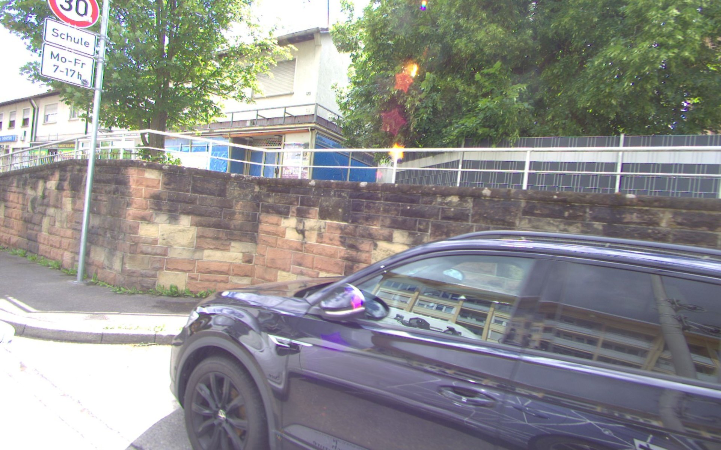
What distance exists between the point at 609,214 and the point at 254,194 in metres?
4.60

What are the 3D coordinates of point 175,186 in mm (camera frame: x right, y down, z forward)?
(-2725, -676, 5412)

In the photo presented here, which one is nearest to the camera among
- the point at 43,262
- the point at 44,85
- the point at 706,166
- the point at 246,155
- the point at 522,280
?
the point at 522,280

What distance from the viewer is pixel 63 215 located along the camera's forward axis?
6.37 meters

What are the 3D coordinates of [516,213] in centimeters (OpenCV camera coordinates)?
(160, -21, 384)

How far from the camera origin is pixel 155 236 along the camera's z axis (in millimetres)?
5401

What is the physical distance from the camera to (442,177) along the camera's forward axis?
7398mm

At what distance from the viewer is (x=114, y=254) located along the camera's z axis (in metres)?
5.49

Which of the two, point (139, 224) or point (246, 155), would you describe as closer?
point (139, 224)

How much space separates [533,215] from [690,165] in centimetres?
355

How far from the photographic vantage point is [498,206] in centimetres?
389

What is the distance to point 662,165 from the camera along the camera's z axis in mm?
5546

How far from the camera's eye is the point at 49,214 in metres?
6.62

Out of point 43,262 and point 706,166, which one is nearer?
point 706,166

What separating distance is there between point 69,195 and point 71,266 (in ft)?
3.84

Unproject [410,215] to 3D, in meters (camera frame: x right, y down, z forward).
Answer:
(0.58, -0.23, 4.44)

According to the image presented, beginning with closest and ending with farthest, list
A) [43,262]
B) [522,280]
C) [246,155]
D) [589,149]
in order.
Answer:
[522,280] → [589,149] → [43,262] → [246,155]

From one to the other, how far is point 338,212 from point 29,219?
633 centimetres

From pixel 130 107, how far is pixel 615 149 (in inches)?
450

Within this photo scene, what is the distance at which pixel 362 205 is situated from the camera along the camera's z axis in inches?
188

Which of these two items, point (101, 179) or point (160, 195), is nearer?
point (160, 195)

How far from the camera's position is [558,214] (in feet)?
12.0

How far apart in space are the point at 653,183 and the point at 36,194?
10.6 meters
